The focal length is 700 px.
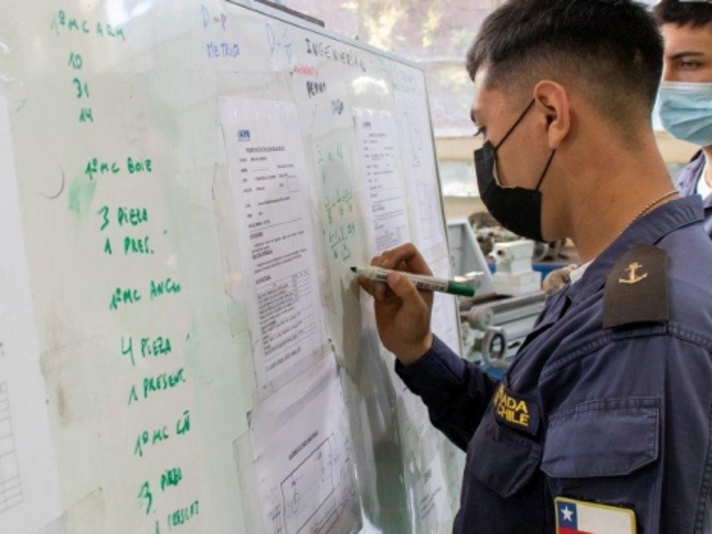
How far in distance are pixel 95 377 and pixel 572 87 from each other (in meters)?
0.82

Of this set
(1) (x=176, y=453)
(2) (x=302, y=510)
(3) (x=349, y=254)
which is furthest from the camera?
(3) (x=349, y=254)

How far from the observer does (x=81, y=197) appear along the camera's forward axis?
2.32 ft

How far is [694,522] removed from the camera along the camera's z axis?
2.72ft

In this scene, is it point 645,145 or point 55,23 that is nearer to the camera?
point 55,23

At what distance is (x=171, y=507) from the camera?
798 millimetres

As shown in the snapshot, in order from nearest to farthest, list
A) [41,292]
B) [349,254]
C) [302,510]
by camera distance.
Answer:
[41,292], [302,510], [349,254]

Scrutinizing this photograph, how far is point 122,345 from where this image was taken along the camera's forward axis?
75 cm

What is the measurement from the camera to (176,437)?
2.68 feet

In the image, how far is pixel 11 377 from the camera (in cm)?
60

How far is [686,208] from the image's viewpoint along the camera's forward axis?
42.1 inches

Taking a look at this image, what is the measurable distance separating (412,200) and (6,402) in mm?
1226

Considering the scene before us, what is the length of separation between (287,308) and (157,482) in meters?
0.36

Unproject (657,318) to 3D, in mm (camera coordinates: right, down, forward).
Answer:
(358, 61, 856)

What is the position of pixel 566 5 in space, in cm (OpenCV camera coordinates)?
(33, -41, 113)

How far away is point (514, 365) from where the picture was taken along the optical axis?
3.55 feet

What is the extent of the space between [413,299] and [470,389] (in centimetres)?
24

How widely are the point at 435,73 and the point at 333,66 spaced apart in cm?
430

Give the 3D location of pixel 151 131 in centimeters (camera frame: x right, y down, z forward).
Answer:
(-24, -16, 81)

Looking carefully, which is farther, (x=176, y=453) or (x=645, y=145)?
(x=645, y=145)

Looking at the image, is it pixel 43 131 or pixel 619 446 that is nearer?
pixel 43 131

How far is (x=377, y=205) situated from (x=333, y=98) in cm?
27

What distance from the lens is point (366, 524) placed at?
1.30m
